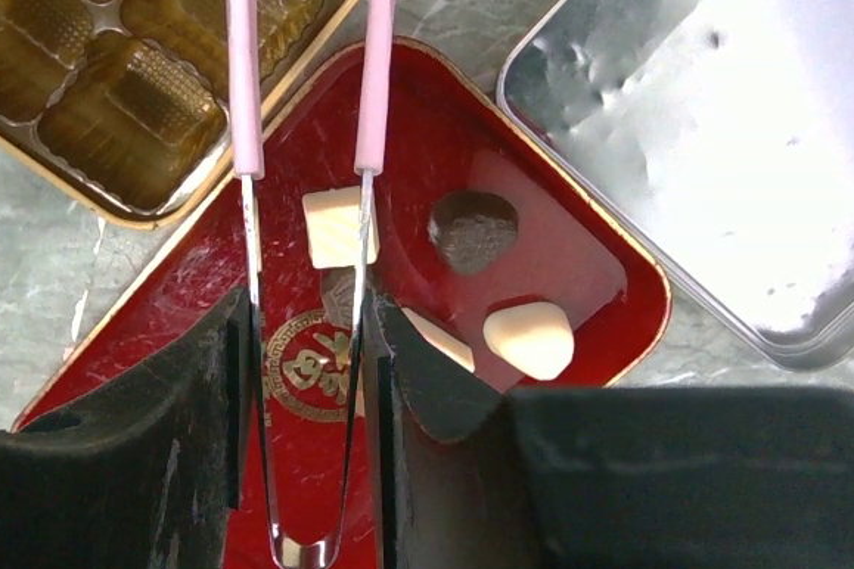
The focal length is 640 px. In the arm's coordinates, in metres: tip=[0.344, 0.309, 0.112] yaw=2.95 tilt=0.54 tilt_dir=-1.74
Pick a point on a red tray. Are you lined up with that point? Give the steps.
Red tray: pixel (574, 264)
Going straight down, the gripper lands at: (325, 194)
Error right in the image ≈ 0.099 m
Error up in the image ≈ -0.034 m
Image right, in the arm's axes = (cos(yaw), sin(yaw)) = (cos(2.95), sin(2.95)) = (-0.982, 0.190)
Image up, in the arm's axes = (-sin(yaw), cos(yaw)) = (-0.190, -0.982)
Move = error right · image right + error up · image up = 0.099 · (-0.982, 0.190) + (-0.034) · (-0.190, -0.982) = (-0.091, 0.052) m
Goal = tip + move = (0.344, 0.309) + (-0.091, 0.052) = (0.253, 0.361) m
Distance to move = √((-0.091)² + 0.052²) = 0.105 m
Lined up (within 0.02 m)? 0.105 ≥ 0.02, so no
